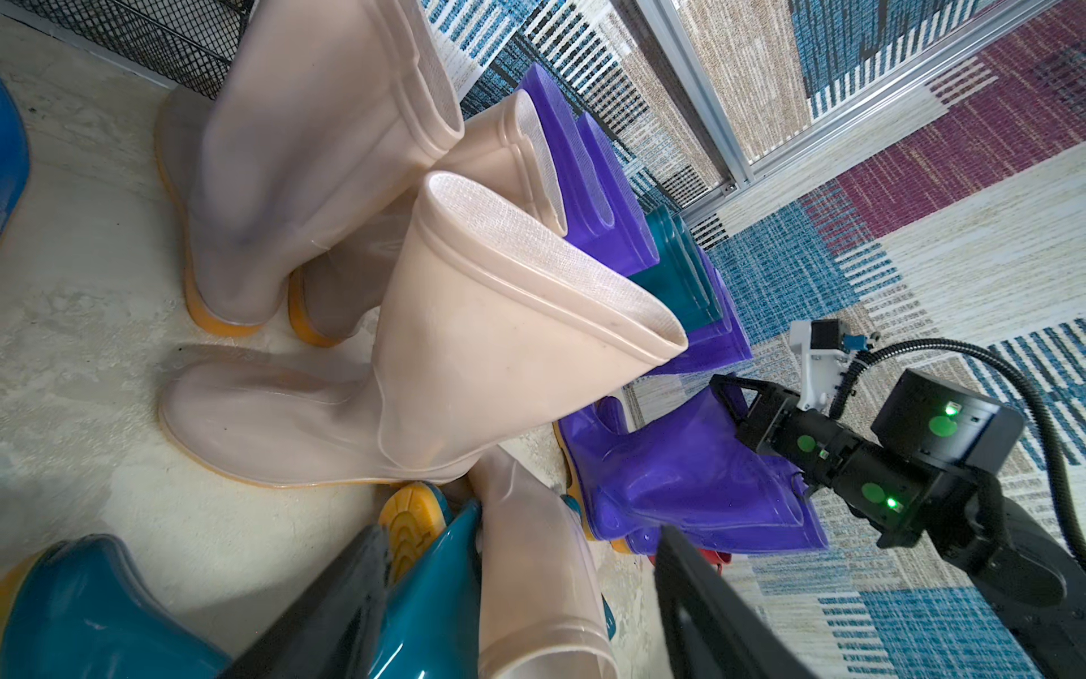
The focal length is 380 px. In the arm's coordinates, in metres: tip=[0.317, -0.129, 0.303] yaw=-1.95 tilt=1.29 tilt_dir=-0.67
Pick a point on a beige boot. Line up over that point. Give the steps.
Beige boot: at (515, 331)
Where the gripper would land: (219, 624)
Error right in the picture ≈ 0.022 m
Error up in the picture ≈ 0.096 m
Picture right, in the arm's axes = (cos(yaw), sin(yaw)) = (cos(-1.95), sin(-1.95)) = (-0.370, -0.929)
Picture up, in the arm's axes = (-sin(yaw), cos(yaw)) = (0.929, -0.370)
Move = error right × picture right + error up × picture up = 0.022 × (-0.370, -0.929) + 0.096 × (0.929, -0.370) = (0.081, -0.056) m
Goal = tip + move = (0.317, -0.129) + (0.081, -0.056) = (0.398, -0.185) m
Distance to move = √(0.081² + (-0.056)²) = 0.098 m
Lined up already (within 0.02 m)? 0.098 ≥ 0.02, so no
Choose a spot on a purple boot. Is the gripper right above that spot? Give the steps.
Purple boot: at (676, 472)
Where the gripper would land: (219, 624)
Error right in the picture ≈ 0.389 m
Error up in the picture ≈ 0.154 m
Picture right, in the arm's axes = (cos(yaw), sin(yaw)) = (cos(-1.95), sin(-1.95)) = (-0.370, -0.929)
Picture up, in the arm's axes = (-sin(yaw), cos(yaw)) = (0.929, -0.370)
Move = error right × picture right + error up × picture up = 0.389 × (-0.370, -0.929) + 0.154 × (0.929, -0.370) = (-0.001, -0.418) m
Goal = tip + move = (0.317, -0.129) + (-0.001, -0.418) = (0.316, -0.547) m
Distance to move = √((-0.001)² + (-0.418)²) = 0.418 m
Lined up (within 0.02 m)? 0.418 ≥ 0.02, so no
